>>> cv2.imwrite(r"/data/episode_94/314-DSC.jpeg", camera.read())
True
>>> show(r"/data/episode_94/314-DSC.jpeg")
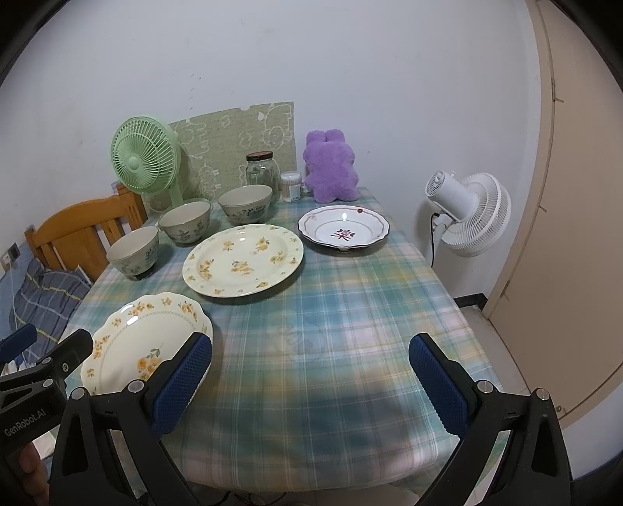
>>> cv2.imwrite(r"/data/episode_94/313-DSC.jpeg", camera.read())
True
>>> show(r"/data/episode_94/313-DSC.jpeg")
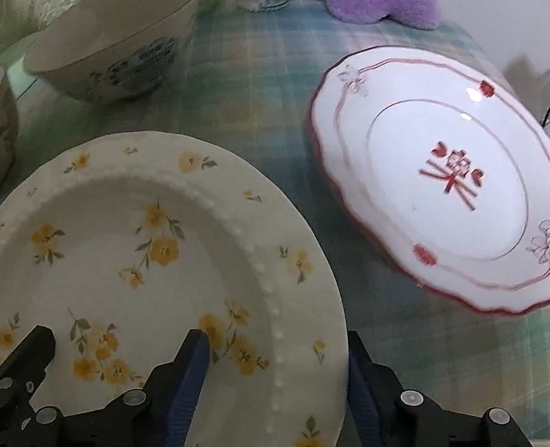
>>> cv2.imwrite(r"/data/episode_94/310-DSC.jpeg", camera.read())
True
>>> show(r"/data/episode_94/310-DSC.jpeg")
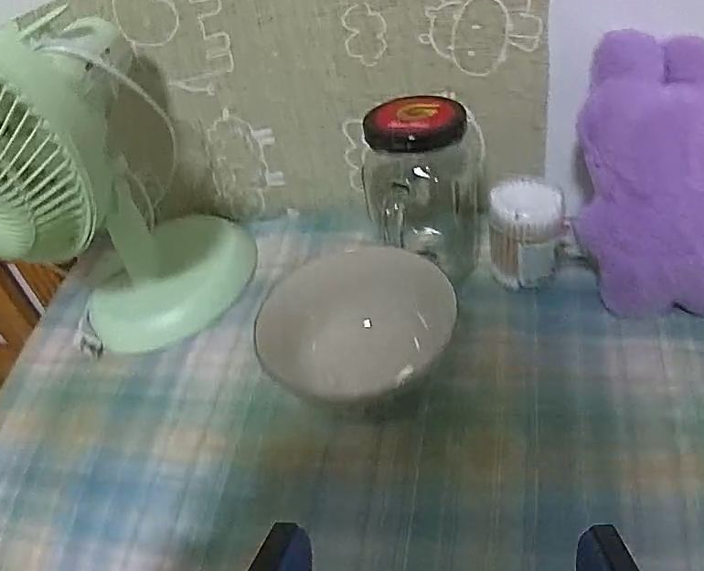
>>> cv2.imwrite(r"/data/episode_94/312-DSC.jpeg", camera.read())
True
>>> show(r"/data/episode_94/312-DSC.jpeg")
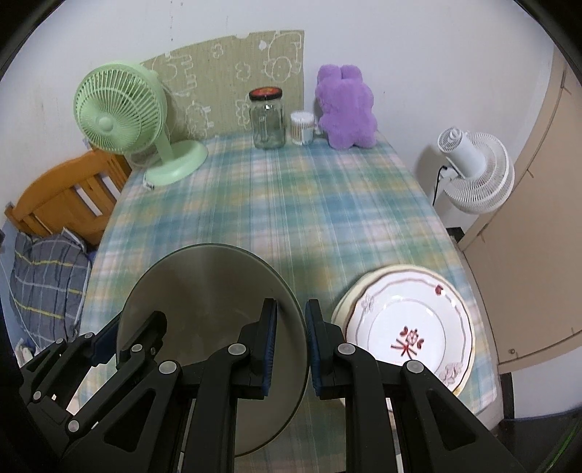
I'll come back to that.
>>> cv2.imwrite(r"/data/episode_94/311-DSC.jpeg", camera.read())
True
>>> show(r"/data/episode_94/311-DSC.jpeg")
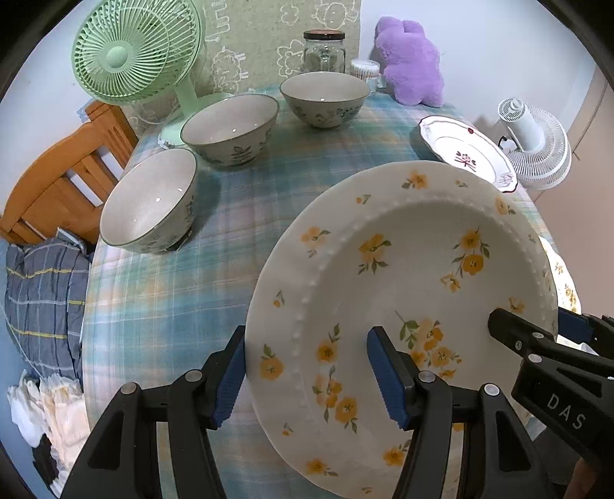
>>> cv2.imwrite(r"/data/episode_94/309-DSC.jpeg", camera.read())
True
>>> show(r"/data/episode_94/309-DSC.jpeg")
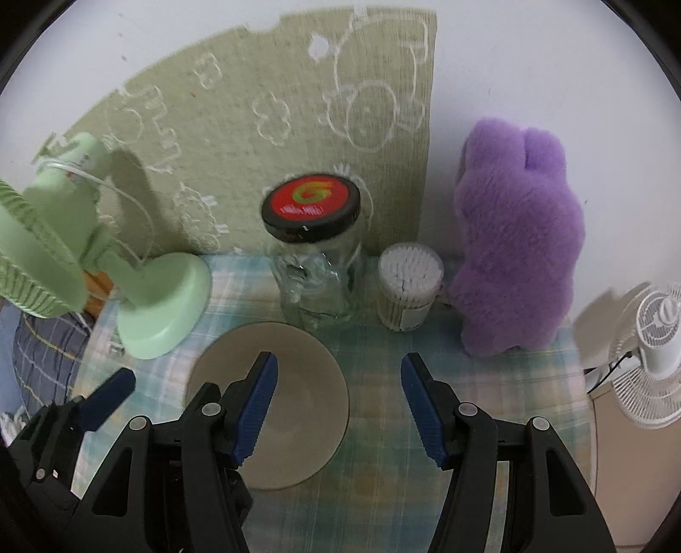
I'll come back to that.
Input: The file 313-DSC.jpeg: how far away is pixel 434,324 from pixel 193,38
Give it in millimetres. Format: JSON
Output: {"estimate_mm": 278}
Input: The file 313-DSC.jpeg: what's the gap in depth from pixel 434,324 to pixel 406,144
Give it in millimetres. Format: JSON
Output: {"estimate_mm": 39}
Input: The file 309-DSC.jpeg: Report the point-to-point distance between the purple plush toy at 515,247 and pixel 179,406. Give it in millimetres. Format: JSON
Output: {"estimate_mm": 356}
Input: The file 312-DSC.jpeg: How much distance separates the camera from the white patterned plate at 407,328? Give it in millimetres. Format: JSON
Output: {"estimate_mm": 245}
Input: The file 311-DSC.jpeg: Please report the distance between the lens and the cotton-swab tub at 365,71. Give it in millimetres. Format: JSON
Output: {"estimate_mm": 314}
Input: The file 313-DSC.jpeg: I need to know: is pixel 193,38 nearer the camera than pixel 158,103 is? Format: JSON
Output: {"estimate": false}
